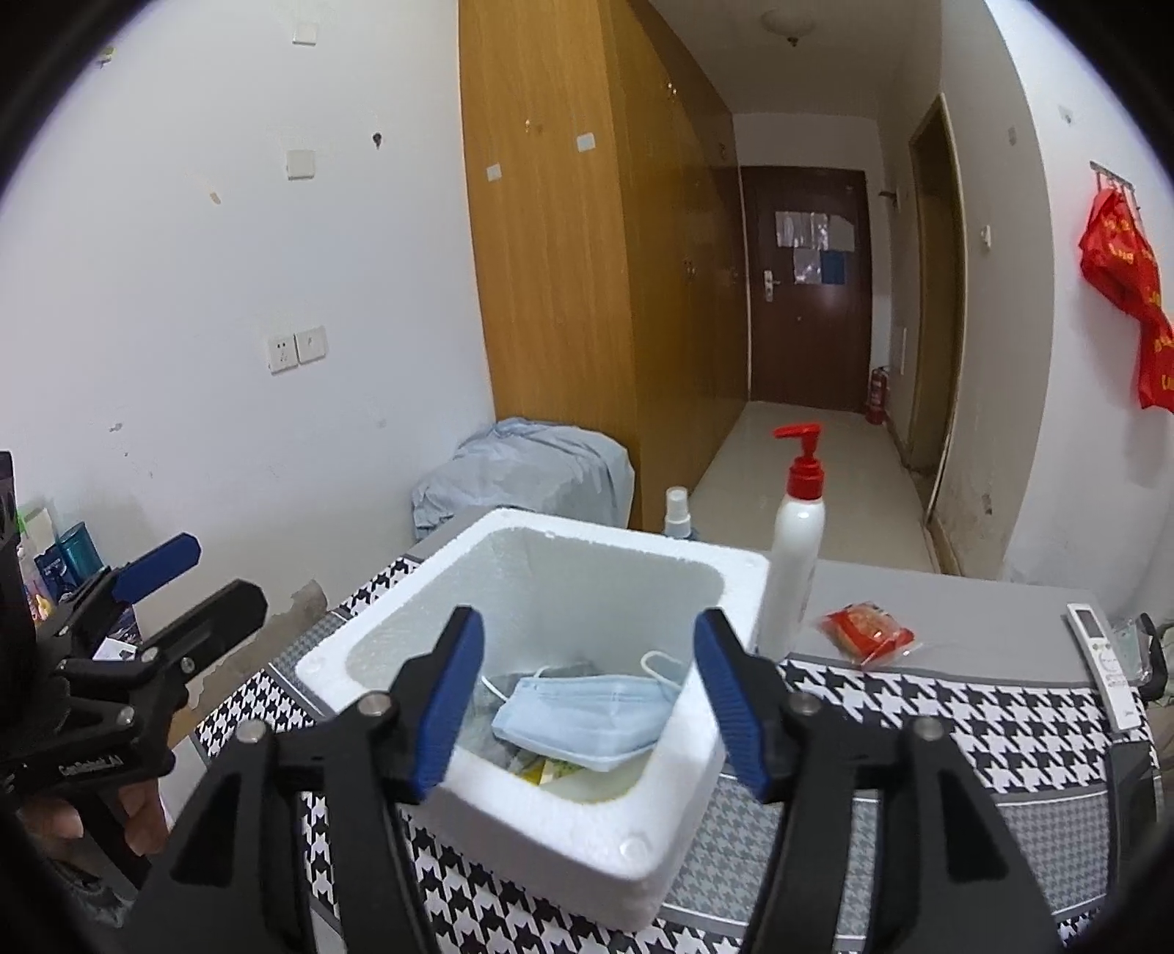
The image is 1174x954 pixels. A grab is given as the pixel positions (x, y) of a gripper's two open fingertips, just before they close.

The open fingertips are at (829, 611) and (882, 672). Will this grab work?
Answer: Yes

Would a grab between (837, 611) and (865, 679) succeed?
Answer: Yes

